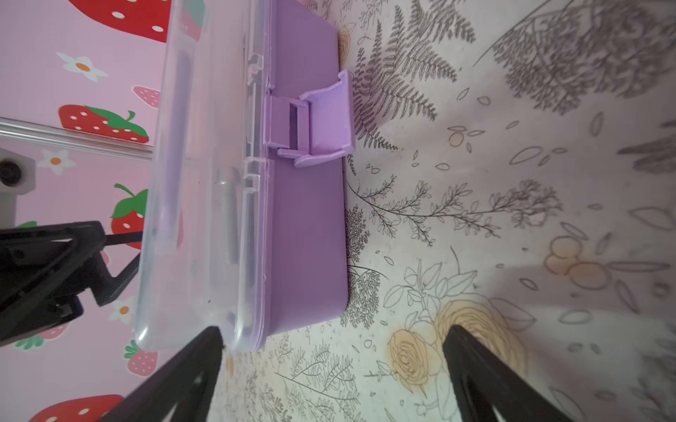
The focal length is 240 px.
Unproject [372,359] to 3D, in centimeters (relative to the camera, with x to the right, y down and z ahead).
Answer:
(2.5, 9.6, 15.7)

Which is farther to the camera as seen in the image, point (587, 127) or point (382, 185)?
point (382, 185)

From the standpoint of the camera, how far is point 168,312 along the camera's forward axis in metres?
0.12

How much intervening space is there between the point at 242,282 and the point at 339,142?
97 mm

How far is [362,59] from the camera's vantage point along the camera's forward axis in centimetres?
19.4

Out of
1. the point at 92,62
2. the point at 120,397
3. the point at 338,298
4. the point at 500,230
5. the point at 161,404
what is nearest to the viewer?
the point at 161,404

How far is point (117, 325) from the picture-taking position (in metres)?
0.60

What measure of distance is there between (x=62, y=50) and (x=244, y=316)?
1.886 ft

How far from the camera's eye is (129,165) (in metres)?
0.68

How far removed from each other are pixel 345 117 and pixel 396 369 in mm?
146

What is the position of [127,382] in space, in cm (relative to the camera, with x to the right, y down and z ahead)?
(-51.8, 41.5, 59.3)

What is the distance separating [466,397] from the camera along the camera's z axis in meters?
0.08

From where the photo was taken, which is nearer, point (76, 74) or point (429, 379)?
point (429, 379)

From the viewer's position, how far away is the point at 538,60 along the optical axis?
0.315 feet

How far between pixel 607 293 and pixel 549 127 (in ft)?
0.19

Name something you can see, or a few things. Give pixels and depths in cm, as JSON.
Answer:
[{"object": "lilac latch", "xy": [326, 120], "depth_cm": 15.9}]

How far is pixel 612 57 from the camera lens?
79 mm

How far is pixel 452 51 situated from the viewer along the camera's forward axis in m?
0.13
